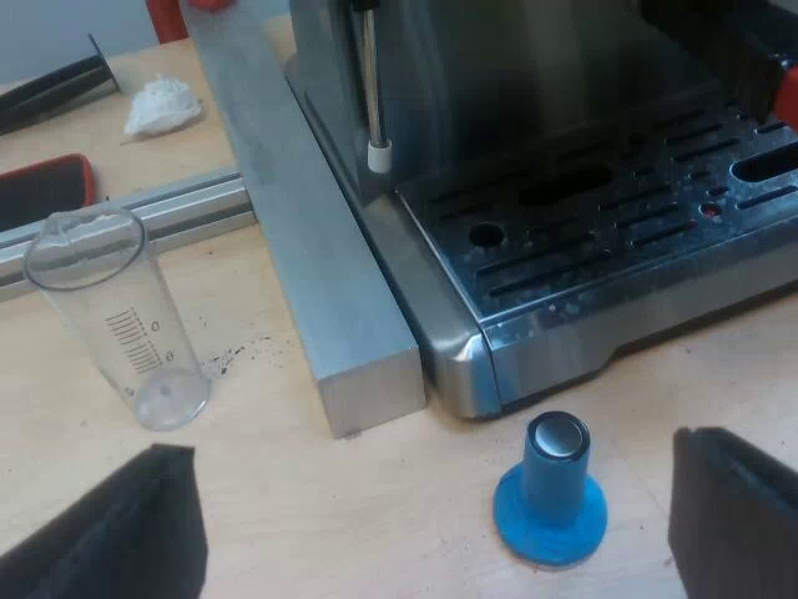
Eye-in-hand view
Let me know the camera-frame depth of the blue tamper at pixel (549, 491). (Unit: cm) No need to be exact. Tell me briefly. 31 centimetres or so.
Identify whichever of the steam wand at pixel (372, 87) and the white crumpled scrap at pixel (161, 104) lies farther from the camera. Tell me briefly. The farther one is the white crumpled scrap.
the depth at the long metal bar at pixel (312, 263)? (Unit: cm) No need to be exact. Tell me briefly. Somewhere near 40 centimetres.
